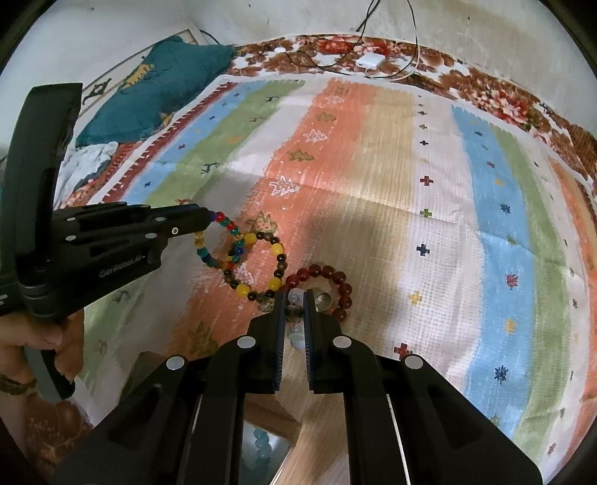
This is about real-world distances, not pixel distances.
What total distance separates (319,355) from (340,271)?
16.7 centimetres

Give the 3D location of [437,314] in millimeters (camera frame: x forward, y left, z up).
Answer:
(197, -143, -72)

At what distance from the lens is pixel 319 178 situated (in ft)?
1.02

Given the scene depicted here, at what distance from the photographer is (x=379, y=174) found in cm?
30.3

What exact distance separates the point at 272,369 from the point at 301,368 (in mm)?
142

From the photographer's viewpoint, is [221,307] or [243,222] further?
[243,222]

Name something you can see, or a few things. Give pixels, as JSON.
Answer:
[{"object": "mirror", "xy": [261, 444]}, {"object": "metal ring", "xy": [324, 299]}, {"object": "pale bead bracelet", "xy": [297, 338]}, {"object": "red bead bracelet", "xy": [328, 271]}]

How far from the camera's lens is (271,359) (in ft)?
0.24

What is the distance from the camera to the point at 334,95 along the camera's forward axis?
0.44 m

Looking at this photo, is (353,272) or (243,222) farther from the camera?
(243,222)

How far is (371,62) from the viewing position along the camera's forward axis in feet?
1.76

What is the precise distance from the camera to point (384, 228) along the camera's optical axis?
25.7cm

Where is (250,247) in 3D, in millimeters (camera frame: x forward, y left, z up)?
(265, 55, -3)

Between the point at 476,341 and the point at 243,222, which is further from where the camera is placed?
the point at 243,222

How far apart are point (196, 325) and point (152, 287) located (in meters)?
0.09

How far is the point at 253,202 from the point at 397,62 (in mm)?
708

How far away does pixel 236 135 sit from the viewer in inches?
15.58

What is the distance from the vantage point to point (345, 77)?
1.627ft
